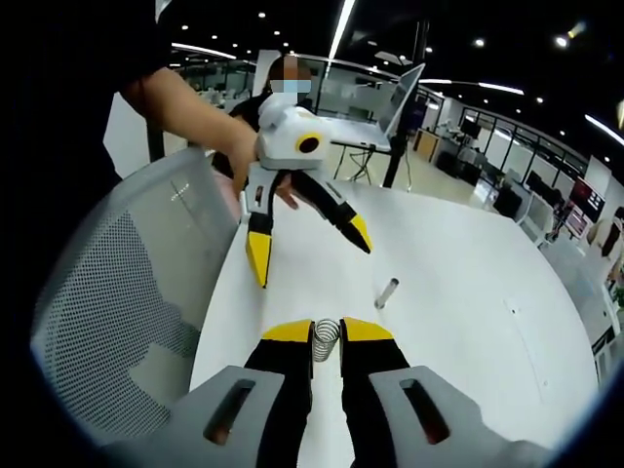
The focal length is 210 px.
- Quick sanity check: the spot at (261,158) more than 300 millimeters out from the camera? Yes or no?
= no
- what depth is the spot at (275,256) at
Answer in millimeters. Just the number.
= 329
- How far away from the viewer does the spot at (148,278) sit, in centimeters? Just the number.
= 17.2
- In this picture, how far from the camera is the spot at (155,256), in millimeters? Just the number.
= 188
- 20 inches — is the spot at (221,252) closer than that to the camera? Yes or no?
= yes
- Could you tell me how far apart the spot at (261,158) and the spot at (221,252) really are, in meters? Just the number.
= 0.192
